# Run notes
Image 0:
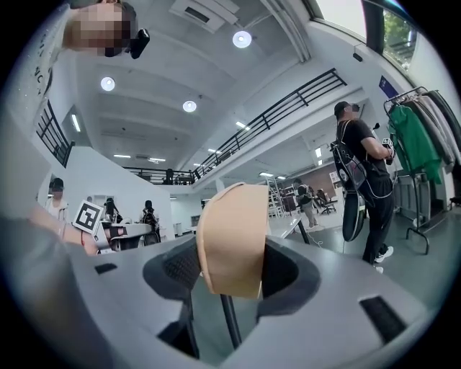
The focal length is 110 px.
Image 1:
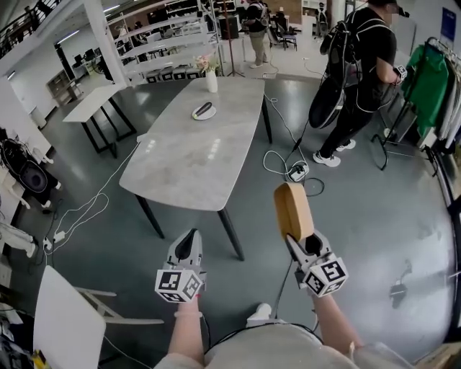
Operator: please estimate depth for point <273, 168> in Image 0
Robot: 5.04 meters.
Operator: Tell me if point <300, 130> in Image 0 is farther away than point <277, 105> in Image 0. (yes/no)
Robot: No.
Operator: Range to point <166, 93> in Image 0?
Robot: 3.42 meters.
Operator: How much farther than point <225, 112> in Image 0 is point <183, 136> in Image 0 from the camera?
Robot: 1.63 meters.
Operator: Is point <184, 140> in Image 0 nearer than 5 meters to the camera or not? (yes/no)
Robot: No.
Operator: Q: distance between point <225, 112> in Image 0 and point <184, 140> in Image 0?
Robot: 3.37 meters.
